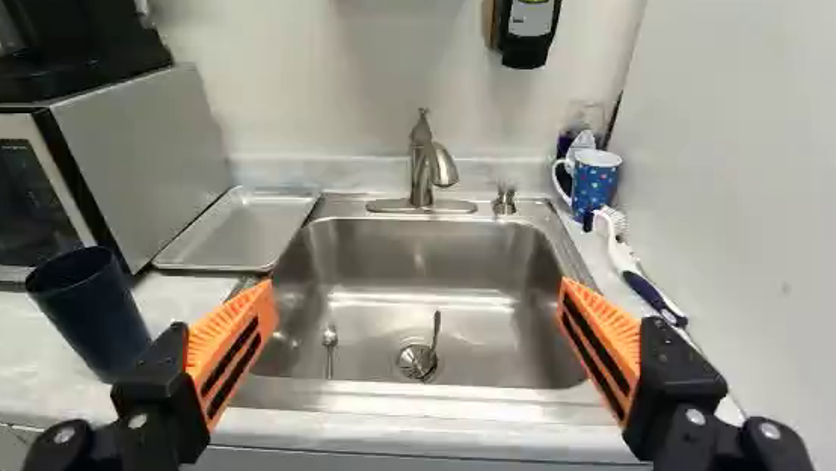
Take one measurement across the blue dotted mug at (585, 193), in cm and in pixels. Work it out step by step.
Physical span ≈ 14.0 cm
Endpoints: (575, 217), (605, 151)
Apparent span = √((605 - 575)² + (217 - 151)²) = 72 px
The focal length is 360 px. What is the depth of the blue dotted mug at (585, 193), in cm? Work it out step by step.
Depth = focal length × physical span / apparent span = 360 × 14.0 / 72 = 70.0 cm
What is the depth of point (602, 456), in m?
0.387
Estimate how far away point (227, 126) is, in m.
0.846
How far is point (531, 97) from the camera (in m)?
0.772
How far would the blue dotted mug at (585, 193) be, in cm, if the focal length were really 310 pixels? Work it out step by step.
Depth = focal length × physical span / apparent span = 310 × 14.0 / 72 = 60.3 cm
